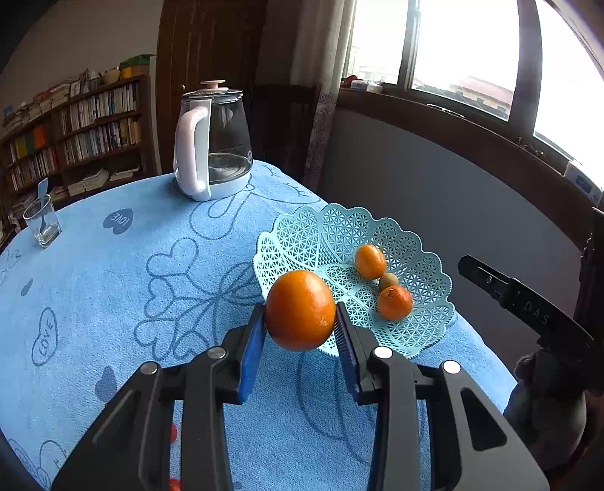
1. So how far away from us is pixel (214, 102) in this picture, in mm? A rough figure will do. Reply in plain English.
290 mm or so.
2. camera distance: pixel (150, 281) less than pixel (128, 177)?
Yes
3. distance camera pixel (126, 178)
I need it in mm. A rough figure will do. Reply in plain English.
Roughly 1373 mm from the viewpoint.
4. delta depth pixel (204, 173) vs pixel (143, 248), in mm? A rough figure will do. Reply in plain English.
Just about 67 mm.
